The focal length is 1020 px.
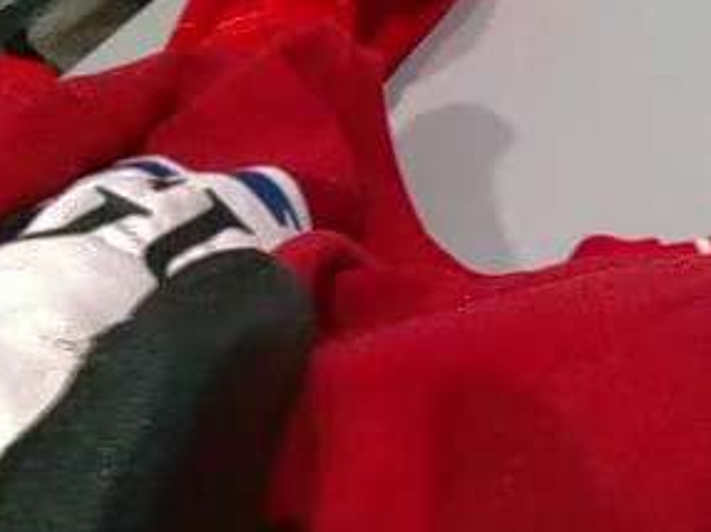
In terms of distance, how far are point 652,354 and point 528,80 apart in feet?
0.73

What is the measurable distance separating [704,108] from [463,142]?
78 mm

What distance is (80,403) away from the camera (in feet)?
0.25

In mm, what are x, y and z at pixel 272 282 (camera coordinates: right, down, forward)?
(-8, 2, 101)

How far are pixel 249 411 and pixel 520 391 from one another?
0.083 ft

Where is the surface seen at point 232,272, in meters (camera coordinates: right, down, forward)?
(-0.012, 0.001, 0.101)

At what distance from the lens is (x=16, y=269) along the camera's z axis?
0.17 metres

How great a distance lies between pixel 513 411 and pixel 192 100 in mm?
199

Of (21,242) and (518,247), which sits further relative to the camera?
(518,247)

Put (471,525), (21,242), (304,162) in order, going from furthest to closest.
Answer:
(304,162) → (21,242) → (471,525)

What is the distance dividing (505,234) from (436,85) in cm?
8.9

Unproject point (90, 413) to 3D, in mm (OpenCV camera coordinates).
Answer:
(-19, 11, 76)

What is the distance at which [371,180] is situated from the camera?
27.5 cm

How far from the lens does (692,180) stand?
23.7 centimetres

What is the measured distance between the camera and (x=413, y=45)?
14.20 inches

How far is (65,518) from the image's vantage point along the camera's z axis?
6.6cm

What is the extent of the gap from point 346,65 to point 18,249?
0.428 ft

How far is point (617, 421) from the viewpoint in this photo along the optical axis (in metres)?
0.09

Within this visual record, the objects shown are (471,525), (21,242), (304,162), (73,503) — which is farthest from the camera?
(304,162)

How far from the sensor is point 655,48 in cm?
28.1

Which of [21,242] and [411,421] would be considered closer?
[411,421]

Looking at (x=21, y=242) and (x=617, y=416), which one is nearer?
(x=617, y=416)

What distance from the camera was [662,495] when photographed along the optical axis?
0.08 m
